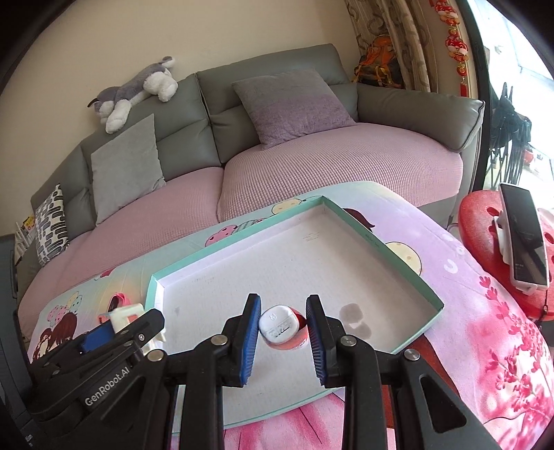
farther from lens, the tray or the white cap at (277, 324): The tray
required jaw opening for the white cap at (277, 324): 2.1 centimetres
